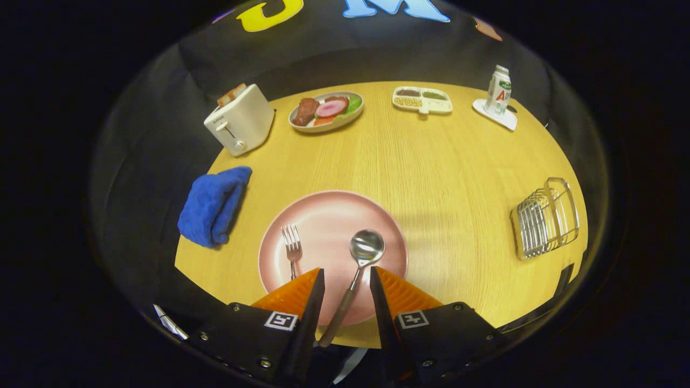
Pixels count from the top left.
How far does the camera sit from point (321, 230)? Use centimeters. About 26.1 cm.
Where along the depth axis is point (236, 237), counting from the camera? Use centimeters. About 29.8 cm.
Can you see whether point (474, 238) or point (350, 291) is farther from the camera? Point (474, 238).
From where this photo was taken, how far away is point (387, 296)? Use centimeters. About 9.2 cm.
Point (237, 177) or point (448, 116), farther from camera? Point (448, 116).
